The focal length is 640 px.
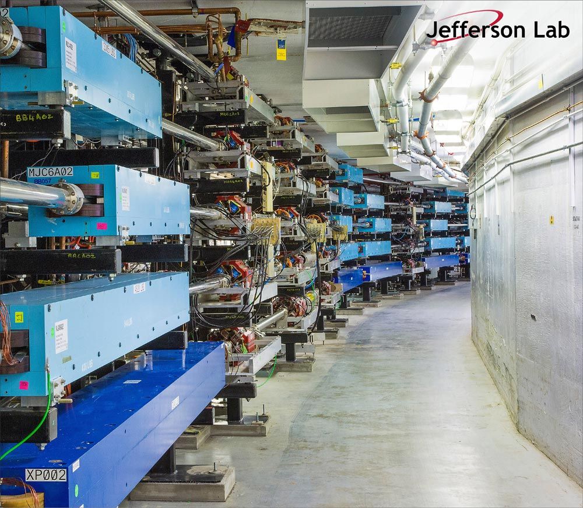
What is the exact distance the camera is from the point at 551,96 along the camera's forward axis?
13.4 feet

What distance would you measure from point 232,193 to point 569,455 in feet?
9.44

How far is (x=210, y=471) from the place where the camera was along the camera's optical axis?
388cm

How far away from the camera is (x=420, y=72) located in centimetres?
655

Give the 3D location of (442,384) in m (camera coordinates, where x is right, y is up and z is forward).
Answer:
(1.55, -1.34, 6.53)

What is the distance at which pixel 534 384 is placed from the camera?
14.9 feet

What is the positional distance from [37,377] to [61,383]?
91 millimetres

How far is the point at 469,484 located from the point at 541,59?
2755 mm

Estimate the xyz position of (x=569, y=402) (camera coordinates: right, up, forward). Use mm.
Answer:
(1681, -899, 3844)

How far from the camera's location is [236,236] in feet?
15.2

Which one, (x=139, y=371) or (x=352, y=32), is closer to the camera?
(x=139, y=371)

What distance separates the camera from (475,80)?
6.85 metres

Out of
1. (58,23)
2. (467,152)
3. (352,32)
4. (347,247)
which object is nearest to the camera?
(58,23)

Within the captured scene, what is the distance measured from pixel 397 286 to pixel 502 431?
10.9 m

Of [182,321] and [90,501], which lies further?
[182,321]

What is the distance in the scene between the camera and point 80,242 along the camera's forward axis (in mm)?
3217

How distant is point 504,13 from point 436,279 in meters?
14.3

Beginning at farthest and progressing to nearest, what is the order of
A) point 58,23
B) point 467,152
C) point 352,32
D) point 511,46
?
1. point 467,152
2. point 511,46
3. point 352,32
4. point 58,23

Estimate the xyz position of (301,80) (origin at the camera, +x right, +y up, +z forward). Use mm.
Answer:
(107, 1833, 6707)

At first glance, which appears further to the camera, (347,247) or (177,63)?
(347,247)

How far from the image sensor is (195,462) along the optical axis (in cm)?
435

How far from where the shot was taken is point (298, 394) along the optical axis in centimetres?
624

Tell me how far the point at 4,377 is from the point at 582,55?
3103 mm
